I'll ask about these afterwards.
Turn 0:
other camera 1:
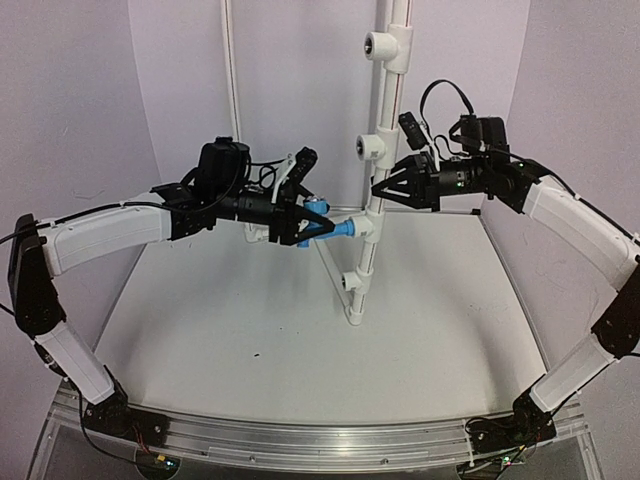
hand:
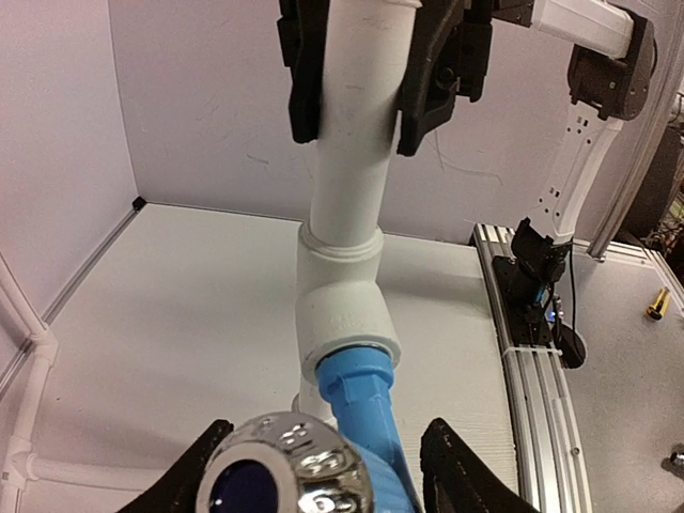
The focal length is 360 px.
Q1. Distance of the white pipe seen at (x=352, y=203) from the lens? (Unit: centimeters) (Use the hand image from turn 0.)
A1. I'd estimate 12.1 cm.

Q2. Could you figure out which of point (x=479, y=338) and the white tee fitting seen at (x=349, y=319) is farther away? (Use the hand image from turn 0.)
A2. I'd go with point (x=479, y=338).

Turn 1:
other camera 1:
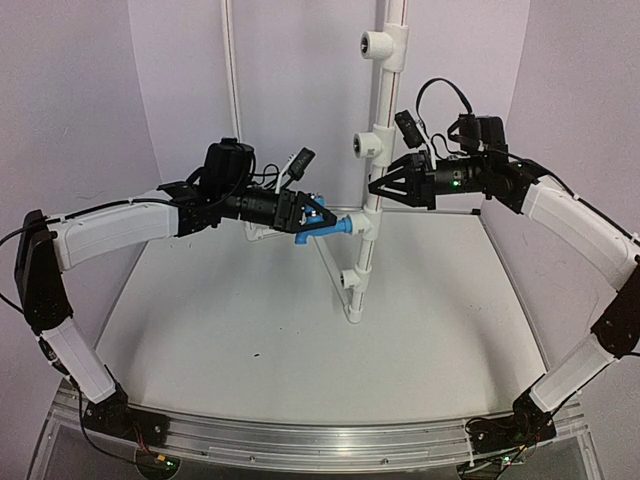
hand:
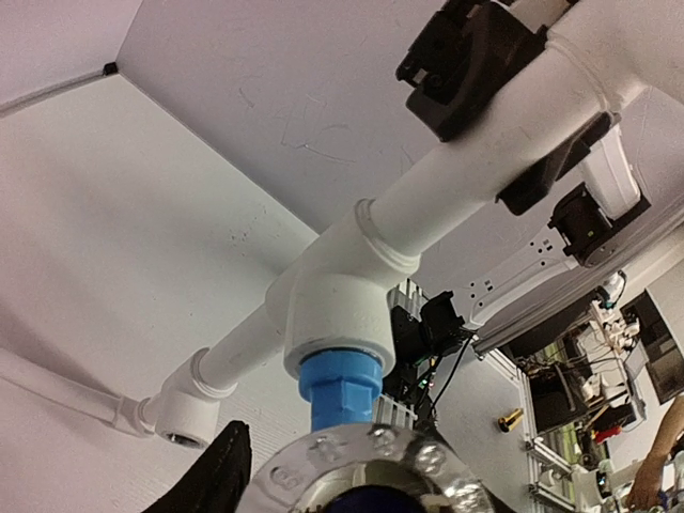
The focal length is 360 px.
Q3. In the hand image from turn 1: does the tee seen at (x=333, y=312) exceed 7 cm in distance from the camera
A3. yep

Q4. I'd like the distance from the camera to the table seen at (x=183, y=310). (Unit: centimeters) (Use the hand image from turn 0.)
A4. It's roughly 52.1 cm from the lens.

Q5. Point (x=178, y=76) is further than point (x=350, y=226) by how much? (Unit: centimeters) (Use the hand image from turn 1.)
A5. I'd say 47.6 cm.

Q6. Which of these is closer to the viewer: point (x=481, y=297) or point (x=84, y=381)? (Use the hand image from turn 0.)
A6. Point (x=84, y=381), it seems.

